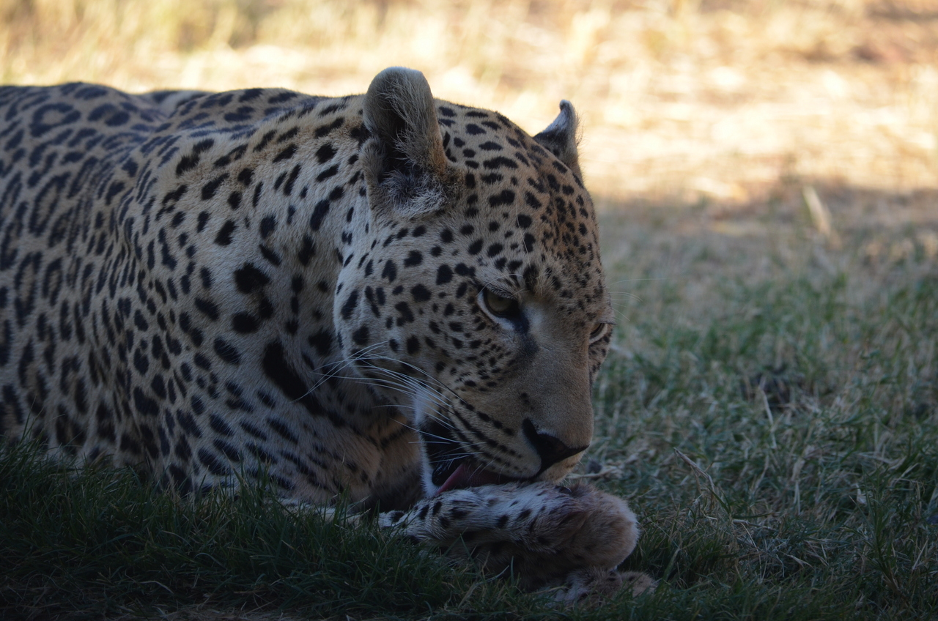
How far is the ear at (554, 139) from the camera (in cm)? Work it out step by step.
Opposite edges: (533, 137), (581, 177)
Actual size ≈ 4.9 cm
Size in the image = √((581 − 533)² + (177 − 137)²) = 62 px
Focal length ≈ 7100 px
Depth = focal length × actual size ÷ size in the image = 7100 × 4.9 ÷ 62 = 561.1 cm
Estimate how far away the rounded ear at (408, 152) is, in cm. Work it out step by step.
Opposite edges: (385, 68), (418, 218)
Actual size ≈ 11.7 cm
Size in the image = √((418 − 385)² + (218 − 68)²) = 154 px
Depth = focal length × actual size ÷ size in the image = 7100 × 11.7 ÷ 154 = 539.4 cm
